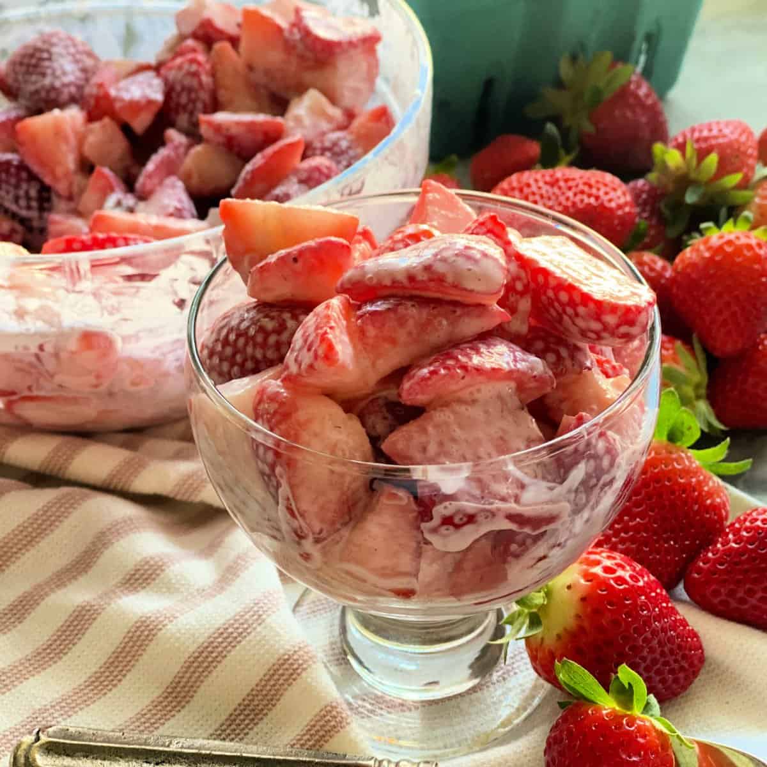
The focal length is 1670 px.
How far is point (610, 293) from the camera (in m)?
0.361
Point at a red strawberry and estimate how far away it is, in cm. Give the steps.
Position in the image: (376, 340)
Opposite edges: (284, 363), (501, 309)
Apparent size = sqrt((501 - 284)^2 + (363 - 309)^2) = 224 px
Physical size: about 4.6 cm
Distance from the camera = focal length * physical size / apparent size = 1670 * 4.6 / 224 = 34.3 cm
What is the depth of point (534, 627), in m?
0.405
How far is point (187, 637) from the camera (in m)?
0.420
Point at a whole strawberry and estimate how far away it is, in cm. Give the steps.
Position in the image: (608, 625)
Opposite edges: (519, 601), (702, 651)
Apparent size = sqrt((702 - 519)^2 + (651 - 601)^2) = 190 px
Physical size: about 4.5 cm
Distance from the camera = focal length * physical size / apparent size = 1670 * 4.5 / 190 = 39.6 cm
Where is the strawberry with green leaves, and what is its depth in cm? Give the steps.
Position in the image: (674, 498)
Opposite edges: (652, 574), (694, 417)
Apparent size = sqrt((694 - 652)^2 + (574 - 417)^2) = 163 px
Physical size: about 4.3 cm
Distance from the camera = focal length * physical size / apparent size = 1670 * 4.3 / 163 = 44.1 cm
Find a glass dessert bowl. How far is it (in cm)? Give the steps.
Position in the image: (425, 517)
Opposite edges: (410, 191), (429, 755)
Apparent size = sqrt((429 - 410)^2 + (755 - 191)^2) = 564 px
Physical size: about 12.1 cm
Distance from the camera = focal length * physical size / apparent size = 1670 * 12.1 / 564 = 35.8 cm
